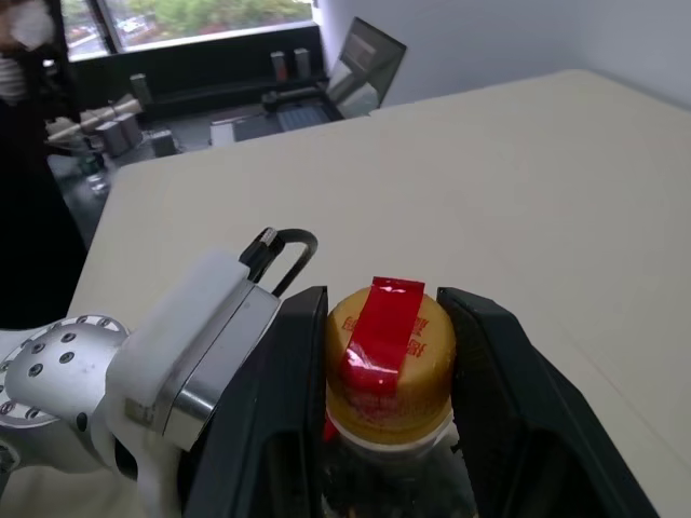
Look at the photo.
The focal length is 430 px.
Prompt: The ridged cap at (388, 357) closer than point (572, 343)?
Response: yes

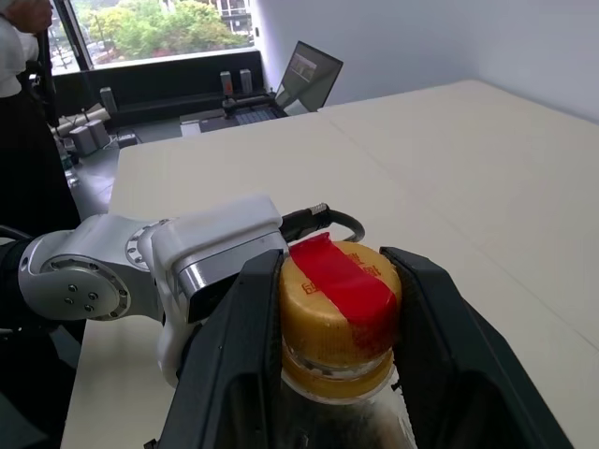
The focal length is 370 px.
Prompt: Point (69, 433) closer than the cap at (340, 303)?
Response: no

